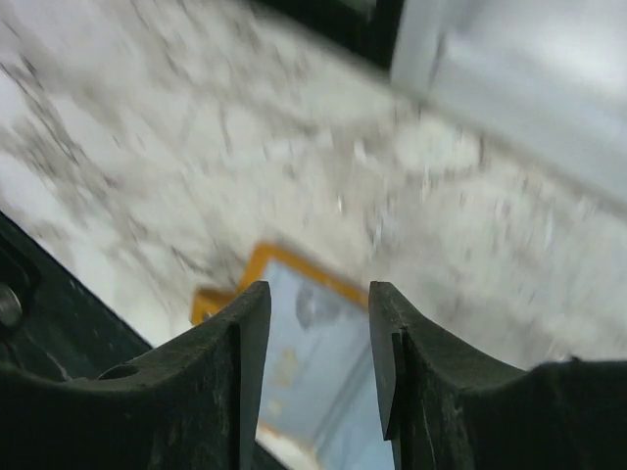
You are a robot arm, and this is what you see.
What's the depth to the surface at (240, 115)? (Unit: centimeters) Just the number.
22.3
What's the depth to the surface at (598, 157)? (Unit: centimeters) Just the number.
13.6
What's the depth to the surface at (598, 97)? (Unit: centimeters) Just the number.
16.1
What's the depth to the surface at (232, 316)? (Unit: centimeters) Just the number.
10.7
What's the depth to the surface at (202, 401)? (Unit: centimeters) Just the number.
7.4
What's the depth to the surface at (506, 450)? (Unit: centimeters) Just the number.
4.2
